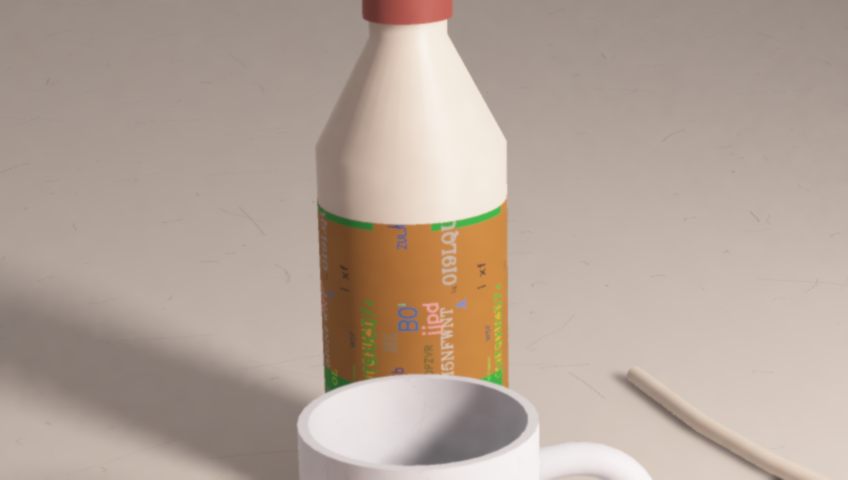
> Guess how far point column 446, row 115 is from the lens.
About 620 mm
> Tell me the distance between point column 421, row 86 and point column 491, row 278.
About 70 mm
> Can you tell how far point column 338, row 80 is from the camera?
About 1308 mm
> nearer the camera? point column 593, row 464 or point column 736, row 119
Point column 593, row 464
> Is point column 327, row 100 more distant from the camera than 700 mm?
Yes
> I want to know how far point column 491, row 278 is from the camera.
About 640 mm
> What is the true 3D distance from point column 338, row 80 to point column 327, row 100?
About 57 mm
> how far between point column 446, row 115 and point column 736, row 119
About 594 mm
